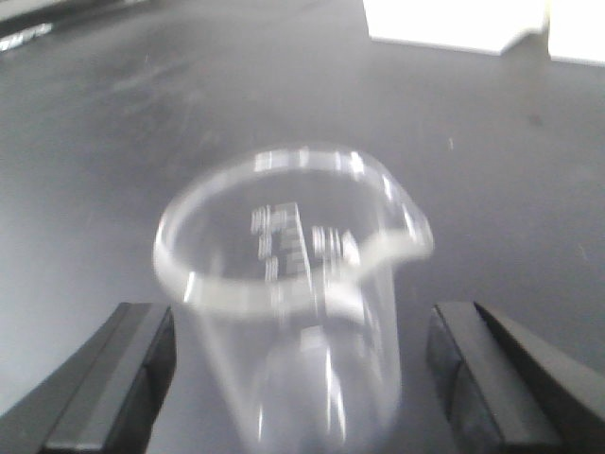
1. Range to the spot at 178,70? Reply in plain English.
It's about 51.0 cm away.
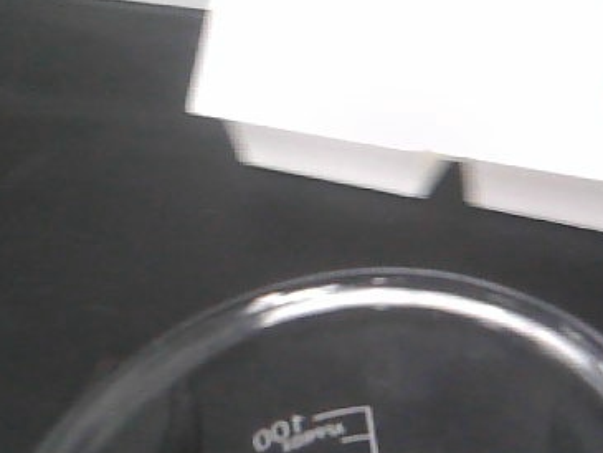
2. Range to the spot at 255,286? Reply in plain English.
It's about 44.9 cm away.
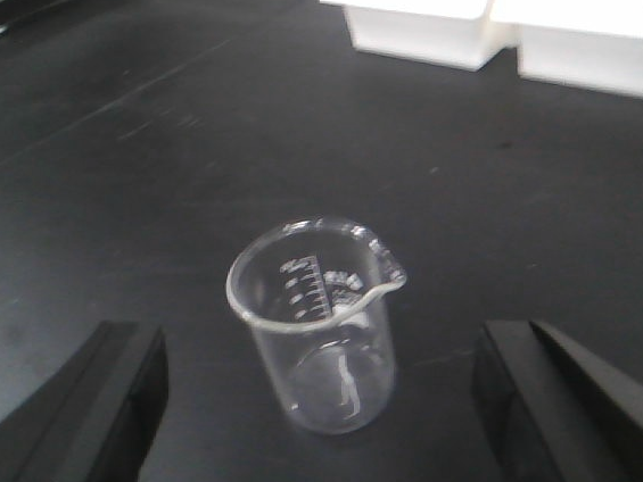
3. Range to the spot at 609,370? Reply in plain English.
It's about 8.8 cm away.
